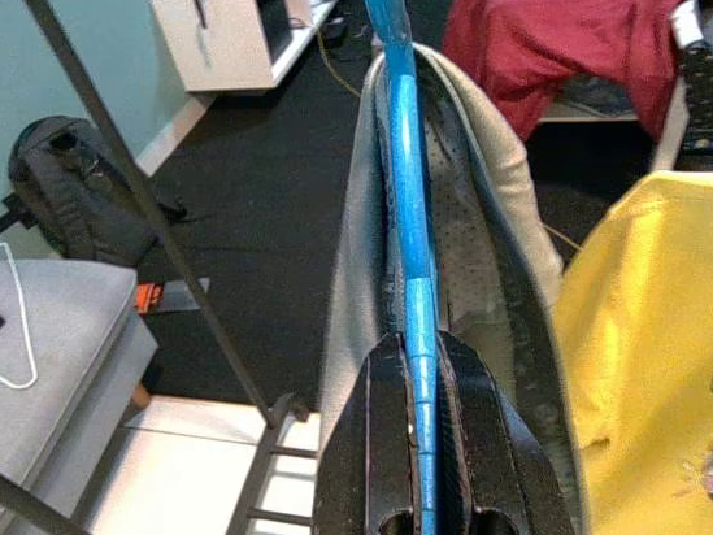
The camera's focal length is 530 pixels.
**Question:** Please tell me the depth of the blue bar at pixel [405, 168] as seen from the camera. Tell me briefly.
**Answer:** Roughly 0.116 meters.

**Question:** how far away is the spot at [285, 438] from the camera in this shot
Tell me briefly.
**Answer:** 1.013 meters from the camera.

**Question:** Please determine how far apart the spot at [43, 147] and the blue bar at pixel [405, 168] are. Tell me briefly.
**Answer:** Estimated: 1.384 meters.

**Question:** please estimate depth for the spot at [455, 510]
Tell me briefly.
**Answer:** It's about 0.071 meters away.

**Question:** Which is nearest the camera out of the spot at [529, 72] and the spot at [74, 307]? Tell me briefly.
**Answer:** The spot at [74, 307] is closer to the camera.

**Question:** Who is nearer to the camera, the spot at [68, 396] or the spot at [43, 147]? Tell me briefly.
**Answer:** Pretty sure it's the spot at [68, 396].

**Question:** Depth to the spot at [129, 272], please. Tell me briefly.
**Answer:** Looks like 0.953 meters.

